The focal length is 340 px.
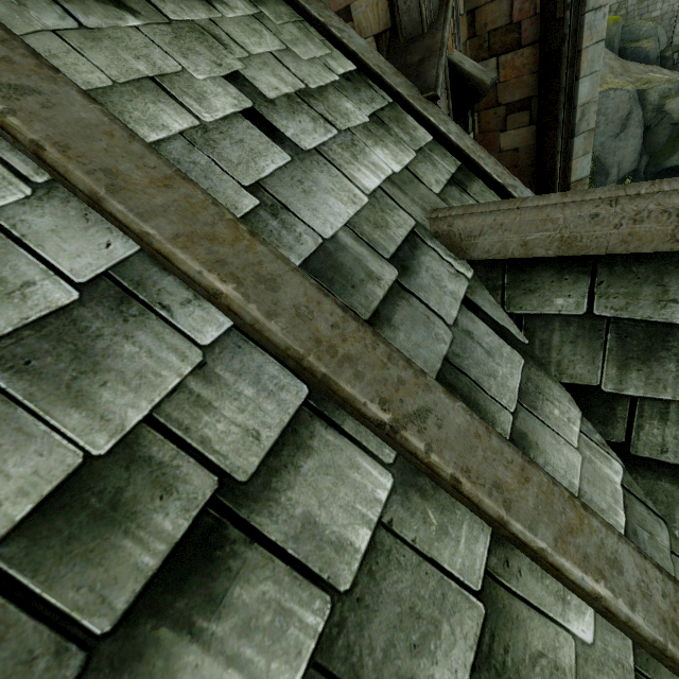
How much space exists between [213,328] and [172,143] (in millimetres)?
1535

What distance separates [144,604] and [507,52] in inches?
384

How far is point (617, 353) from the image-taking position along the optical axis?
306 centimetres

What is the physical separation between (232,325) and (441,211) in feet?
8.38

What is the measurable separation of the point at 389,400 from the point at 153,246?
1701 millimetres

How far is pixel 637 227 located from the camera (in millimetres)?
2676

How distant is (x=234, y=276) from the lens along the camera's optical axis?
2.09 metres

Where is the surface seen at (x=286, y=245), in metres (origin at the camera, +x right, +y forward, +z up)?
(-0.40, 2.55, 0.71)

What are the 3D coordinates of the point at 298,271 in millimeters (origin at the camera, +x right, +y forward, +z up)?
(-281, 2336, 471)

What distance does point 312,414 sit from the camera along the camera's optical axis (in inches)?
81.1

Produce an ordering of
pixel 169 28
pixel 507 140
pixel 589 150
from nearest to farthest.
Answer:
pixel 169 28 → pixel 589 150 → pixel 507 140

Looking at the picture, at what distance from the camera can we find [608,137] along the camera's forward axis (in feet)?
66.2

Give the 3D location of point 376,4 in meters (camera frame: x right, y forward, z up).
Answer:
(0.55, 5.14, 5.07)

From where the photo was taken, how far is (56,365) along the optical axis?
5.22 ft

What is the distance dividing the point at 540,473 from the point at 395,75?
16.8 ft

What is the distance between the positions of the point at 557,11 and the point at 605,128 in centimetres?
1944

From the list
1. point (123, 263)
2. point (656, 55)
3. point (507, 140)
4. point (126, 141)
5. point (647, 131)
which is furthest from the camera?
point (656, 55)

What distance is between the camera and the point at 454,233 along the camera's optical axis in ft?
11.1

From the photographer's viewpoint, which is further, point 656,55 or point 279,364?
point 656,55

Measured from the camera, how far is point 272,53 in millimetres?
3680

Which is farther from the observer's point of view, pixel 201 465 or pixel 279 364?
pixel 279 364

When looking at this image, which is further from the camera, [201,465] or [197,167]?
[197,167]

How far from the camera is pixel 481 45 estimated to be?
22.9 feet
